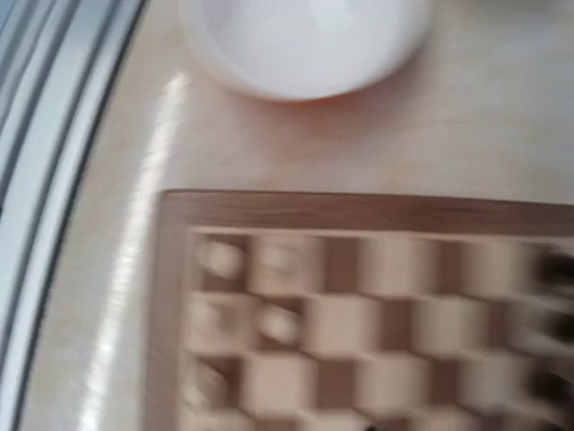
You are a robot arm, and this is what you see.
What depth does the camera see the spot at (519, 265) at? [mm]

230 millimeters.

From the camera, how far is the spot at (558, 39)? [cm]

27.7 centimeters.

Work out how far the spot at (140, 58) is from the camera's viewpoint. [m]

0.265 meters.

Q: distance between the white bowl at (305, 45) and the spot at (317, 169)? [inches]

2.9 inches.

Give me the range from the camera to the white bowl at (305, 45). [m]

0.256 meters.

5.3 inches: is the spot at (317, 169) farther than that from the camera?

Yes.

